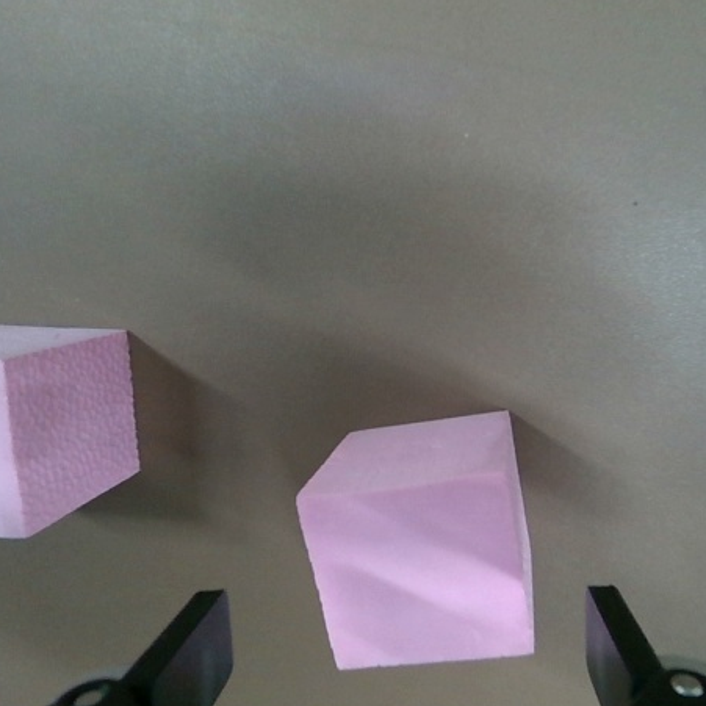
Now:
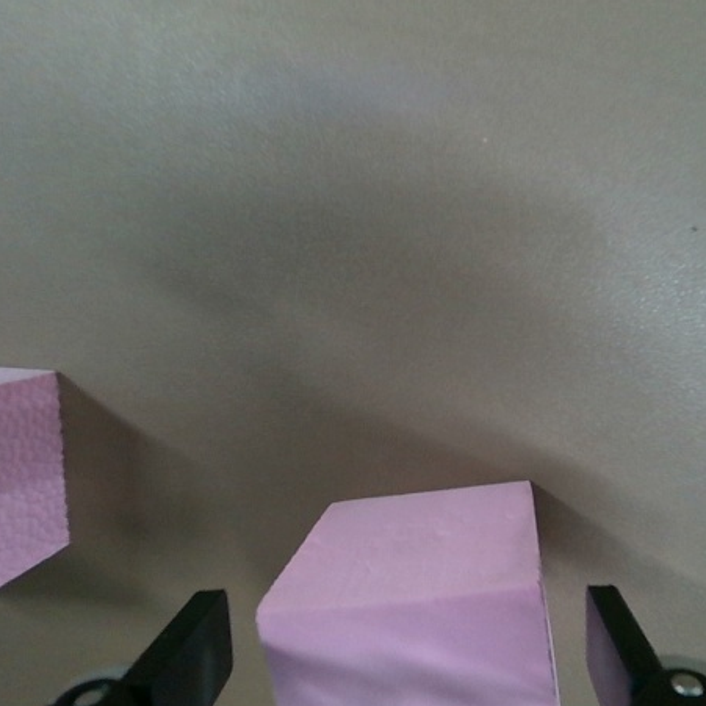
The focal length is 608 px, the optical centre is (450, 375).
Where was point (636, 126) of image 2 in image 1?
[587, 121]
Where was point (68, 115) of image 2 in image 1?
[132, 122]
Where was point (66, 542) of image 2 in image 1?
[138, 469]
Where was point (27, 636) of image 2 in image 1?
[109, 546]
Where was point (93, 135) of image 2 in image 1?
[152, 138]
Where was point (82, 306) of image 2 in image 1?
[146, 277]
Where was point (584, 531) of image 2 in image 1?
[553, 450]
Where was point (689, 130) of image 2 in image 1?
[629, 124]
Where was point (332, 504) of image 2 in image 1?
[352, 432]
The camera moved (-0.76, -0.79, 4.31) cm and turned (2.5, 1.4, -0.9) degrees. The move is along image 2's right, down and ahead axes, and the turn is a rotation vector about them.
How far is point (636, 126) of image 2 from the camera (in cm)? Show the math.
Same point in image 1: (587, 121)
Lens distortion: small
Without the rotation = (587, 121) rotated by (-2.5, -1.4, 0.9) degrees = (573, 155)
Disparity in x = 573 - 636 = -63 px
Pixels from centre = 573 - 450 = 123 px
Depth = (focal length * move right - pixels from centre * move ahead) / disparity = (608 * (-0.76) - 123 * 4.31) / (-63) = (-462.08 - 530.13) / (-63) = -992.21 / (-63) = 15.7 cm
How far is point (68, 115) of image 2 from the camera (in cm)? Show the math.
Same point in image 1: (132, 122)
Lens distortion: small
Without the rotation = (132, 122) rotated by (-2.5, -1.4, 0.9) degrees = (122, 145)
Disparity in x = 122 - 68 = 54 px
Pixels from centre = 122 - 450 = -328 px
Depth = (focal length * move right - pixels from centre * move ahead) / disparity = (608 * (-0.76) - (-328) * 4.31) / 54 = (-462.08 - (-1413.68)) / 54 = 951.6 / 54 = 17.6 cm
